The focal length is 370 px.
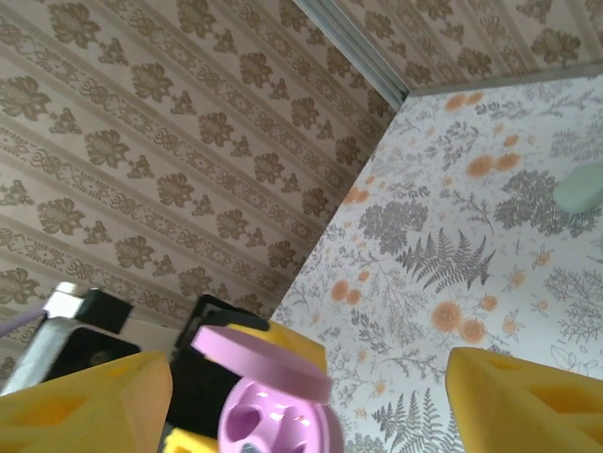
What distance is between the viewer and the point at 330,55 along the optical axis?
78.5 centimetres

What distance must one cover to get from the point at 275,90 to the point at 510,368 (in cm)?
74.7

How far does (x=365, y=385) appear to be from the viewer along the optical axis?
1.694 feet

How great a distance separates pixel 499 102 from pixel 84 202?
726mm

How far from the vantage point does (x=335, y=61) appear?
0.794 metres

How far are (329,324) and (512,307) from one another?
30.0 centimetres

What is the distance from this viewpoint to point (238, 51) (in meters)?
0.702

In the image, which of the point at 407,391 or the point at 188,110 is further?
the point at 188,110

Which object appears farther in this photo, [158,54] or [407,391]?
[158,54]

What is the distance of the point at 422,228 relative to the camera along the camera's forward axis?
0.584 m

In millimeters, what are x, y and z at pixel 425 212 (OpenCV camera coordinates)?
(197, -22, 596)

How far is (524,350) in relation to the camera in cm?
38.9

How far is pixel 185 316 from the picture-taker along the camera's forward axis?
770 mm

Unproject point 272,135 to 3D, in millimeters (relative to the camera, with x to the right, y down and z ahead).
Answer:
(-66, -189, 769)

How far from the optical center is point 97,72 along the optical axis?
60.8cm

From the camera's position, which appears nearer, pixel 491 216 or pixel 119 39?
pixel 491 216

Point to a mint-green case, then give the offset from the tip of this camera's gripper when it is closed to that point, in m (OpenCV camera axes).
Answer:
(579, 189), offset (0.306, -0.077, 0.311)

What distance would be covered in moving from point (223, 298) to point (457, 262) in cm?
49.7
